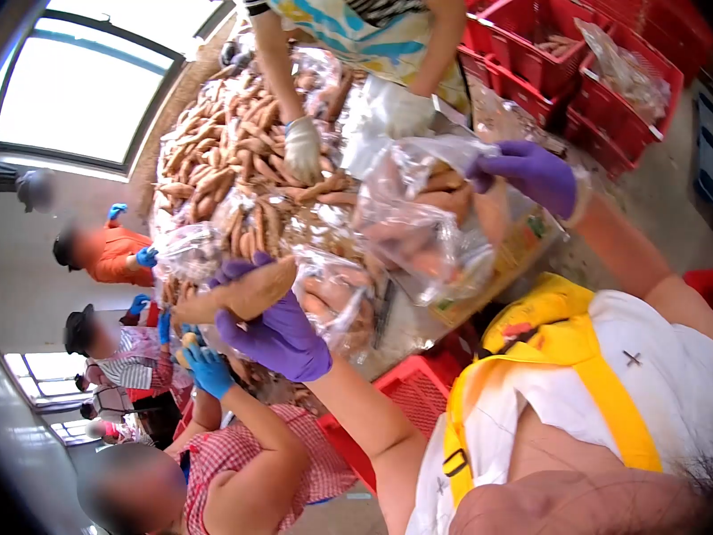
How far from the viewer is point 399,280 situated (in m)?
0.55

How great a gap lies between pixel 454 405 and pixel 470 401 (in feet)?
0.06

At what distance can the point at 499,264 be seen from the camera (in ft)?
1.69

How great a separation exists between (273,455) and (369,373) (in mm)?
350

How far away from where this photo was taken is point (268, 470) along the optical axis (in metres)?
0.46

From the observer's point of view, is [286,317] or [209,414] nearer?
[286,317]

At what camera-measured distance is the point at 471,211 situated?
0.48 meters

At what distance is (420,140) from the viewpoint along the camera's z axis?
0.42 meters

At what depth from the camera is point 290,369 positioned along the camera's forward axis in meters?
0.27

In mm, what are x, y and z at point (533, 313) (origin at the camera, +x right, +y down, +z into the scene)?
(274, 72, 358)

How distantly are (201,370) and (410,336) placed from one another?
0.53 metres

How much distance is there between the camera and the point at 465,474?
0.17 meters

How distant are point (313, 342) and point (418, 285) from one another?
0.30 meters

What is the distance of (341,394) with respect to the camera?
30.4 centimetres

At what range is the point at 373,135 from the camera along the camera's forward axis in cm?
71.5

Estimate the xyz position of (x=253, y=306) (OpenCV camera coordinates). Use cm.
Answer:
(-9.9, 3.7, 24.8)

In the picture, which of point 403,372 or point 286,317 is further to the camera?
point 403,372

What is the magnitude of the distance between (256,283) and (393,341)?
50.9 cm

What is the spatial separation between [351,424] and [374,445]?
0.169ft

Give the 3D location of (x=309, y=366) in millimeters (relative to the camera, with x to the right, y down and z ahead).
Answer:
(-51, 104, 275)
